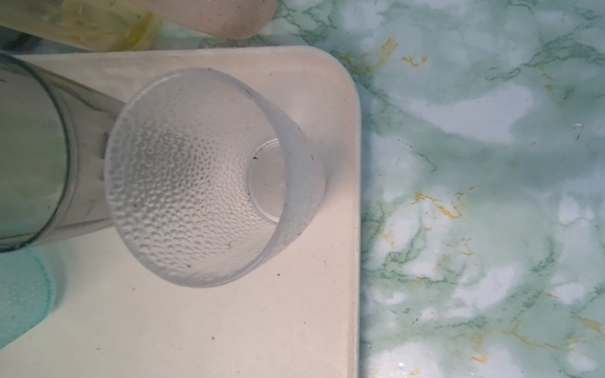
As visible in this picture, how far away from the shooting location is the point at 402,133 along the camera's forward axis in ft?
0.614

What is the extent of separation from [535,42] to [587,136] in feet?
0.178

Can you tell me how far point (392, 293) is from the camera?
189mm

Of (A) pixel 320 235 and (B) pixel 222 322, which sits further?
(B) pixel 222 322

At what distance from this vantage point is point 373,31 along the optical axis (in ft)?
0.633

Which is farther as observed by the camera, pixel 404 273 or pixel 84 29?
pixel 84 29

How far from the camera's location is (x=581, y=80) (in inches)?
6.05

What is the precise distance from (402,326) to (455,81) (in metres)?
0.133

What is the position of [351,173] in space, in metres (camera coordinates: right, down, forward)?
(0.029, -0.008, 0.194)

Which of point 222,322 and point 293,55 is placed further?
point 222,322

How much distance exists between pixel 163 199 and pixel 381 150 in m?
0.109

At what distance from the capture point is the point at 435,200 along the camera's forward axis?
18.0 cm

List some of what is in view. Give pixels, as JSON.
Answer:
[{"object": "clear glass", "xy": [205, 176]}]

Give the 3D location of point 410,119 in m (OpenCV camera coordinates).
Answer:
(0.061, -0.037, 0.186)

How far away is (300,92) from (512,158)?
0.123 metres

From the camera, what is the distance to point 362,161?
0.642 ft

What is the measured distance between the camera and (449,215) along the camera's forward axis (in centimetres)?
17.8

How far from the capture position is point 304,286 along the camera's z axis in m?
0.205
